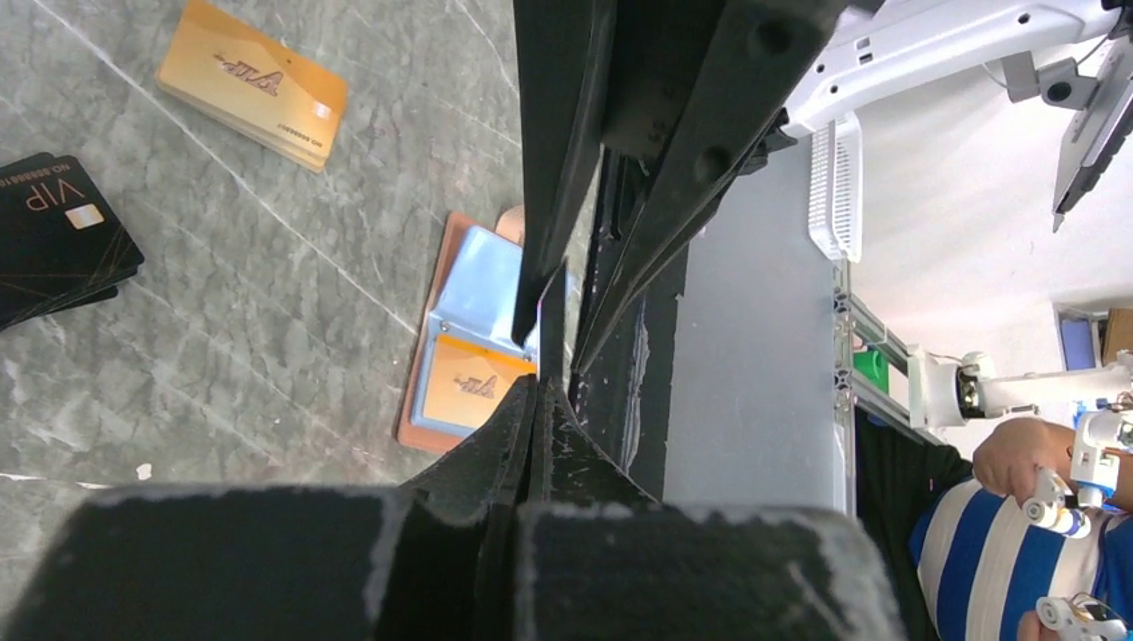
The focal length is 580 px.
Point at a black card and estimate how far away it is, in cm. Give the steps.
Pixel: (68, 250)
Endpoints: (29, 157), (75, 304)
Apparent size = sqrt((75 - 29)^2 + (304 - 157)^2) = 154 px
True size: about 6.4 cm
Depth = focal length * true size / apparent size = 580 * 6.4 / 154 = 24.1 cm
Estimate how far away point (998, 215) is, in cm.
147.7
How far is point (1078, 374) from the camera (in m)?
0.872
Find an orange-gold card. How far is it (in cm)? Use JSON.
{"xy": [230, 70], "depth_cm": 30.3}
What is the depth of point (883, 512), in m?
0.965
